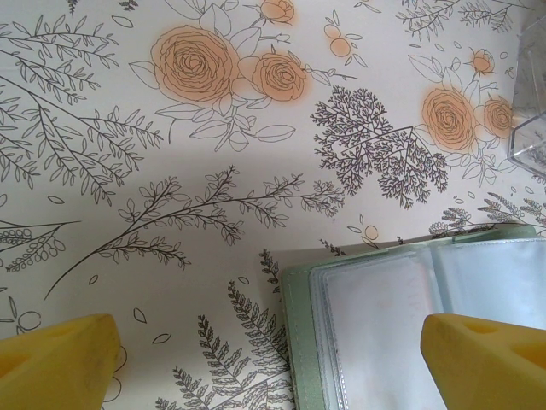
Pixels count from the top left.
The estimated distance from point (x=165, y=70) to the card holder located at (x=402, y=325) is 159 millimetres.
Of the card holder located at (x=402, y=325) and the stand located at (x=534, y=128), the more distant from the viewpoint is the stand.
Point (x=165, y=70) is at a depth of 150 millimetres.
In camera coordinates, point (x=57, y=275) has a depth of 122 millimetres.
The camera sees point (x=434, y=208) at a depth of 180 millimetres.
